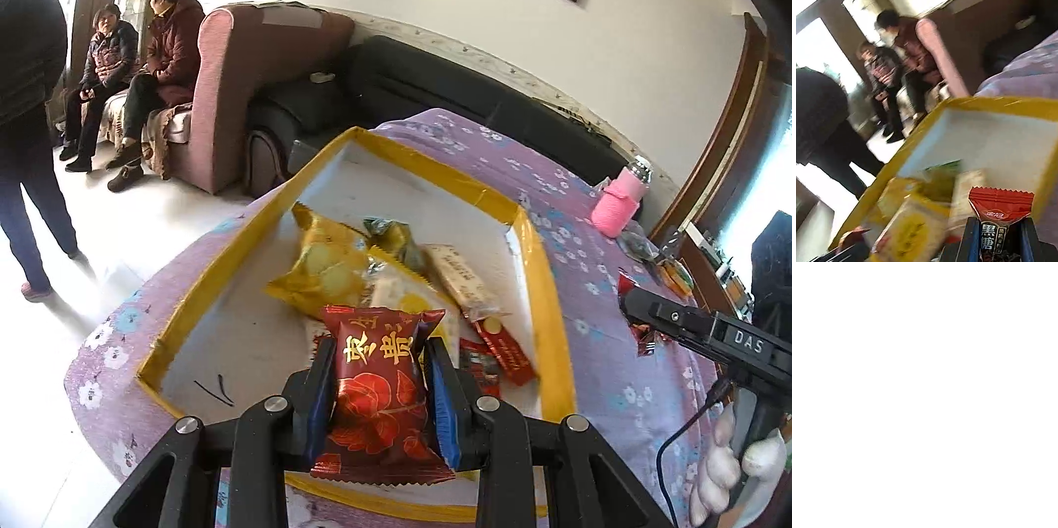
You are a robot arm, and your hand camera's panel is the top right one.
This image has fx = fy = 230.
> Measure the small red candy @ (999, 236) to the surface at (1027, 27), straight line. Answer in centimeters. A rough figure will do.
157cm
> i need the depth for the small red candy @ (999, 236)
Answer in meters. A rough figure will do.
0.10m
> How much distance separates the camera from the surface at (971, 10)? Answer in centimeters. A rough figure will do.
129cm
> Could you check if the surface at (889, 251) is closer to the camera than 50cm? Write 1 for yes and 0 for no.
1
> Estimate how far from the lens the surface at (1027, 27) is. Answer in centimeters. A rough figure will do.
135cm
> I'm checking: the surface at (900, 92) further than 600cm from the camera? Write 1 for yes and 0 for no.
0
